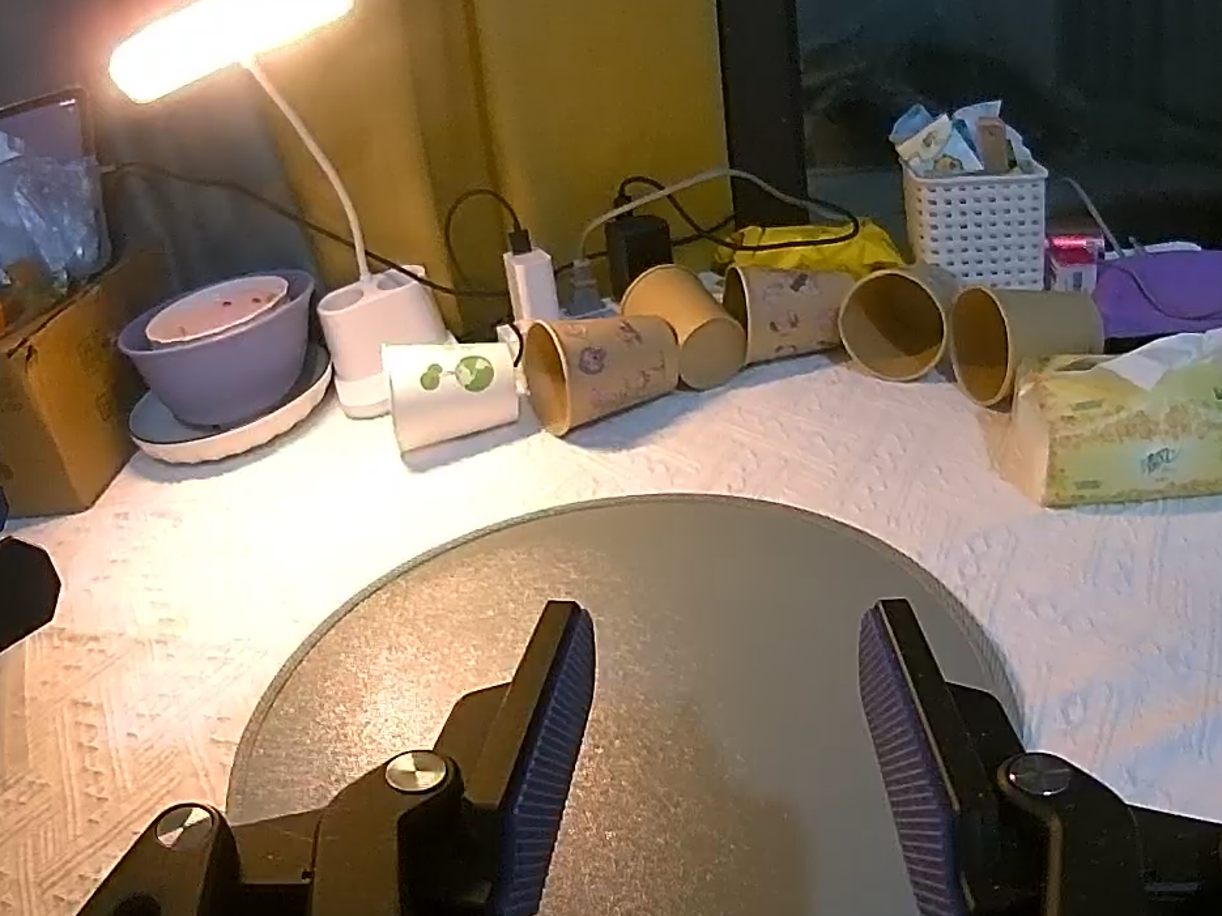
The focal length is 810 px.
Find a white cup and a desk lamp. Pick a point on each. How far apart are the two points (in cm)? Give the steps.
White cup: pixel (448, 388), depth ≈ 47.3 cm
Desk lamp: pixel (260, 11), depth ≈ 35.7 cm
Gap in the image plane ≈ 23.1 cm
Depth gap = 47.3 − 35.7 = 11.6 cm
Total distance = √(gap in the image plane² + depth gap²) = √(23.1² + 11.6²) = 25.8 cm
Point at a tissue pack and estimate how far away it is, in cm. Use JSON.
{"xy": [1145, 424], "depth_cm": 35.4}
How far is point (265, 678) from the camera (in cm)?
31.5
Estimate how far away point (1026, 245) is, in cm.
54.9
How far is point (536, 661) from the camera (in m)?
0.101
